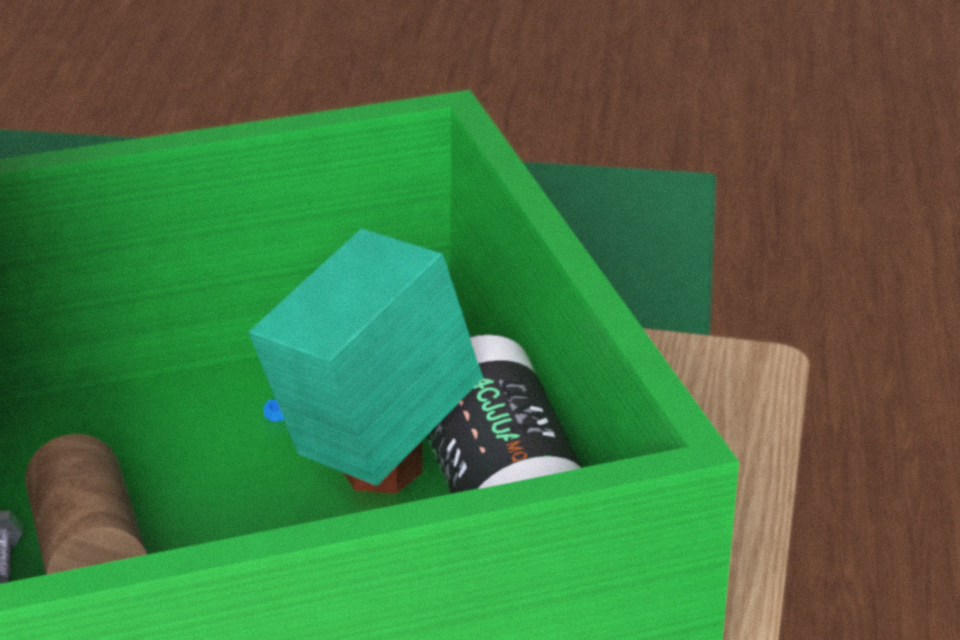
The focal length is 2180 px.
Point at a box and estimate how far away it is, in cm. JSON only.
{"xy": [368, 355], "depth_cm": 80.7}
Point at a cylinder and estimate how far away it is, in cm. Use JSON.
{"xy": [81, 505], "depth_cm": 84.3}
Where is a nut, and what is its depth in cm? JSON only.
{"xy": [273, 411], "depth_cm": 98.3}
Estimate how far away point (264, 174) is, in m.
0.979
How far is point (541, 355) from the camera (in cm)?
92.5
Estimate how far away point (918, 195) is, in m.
2.822
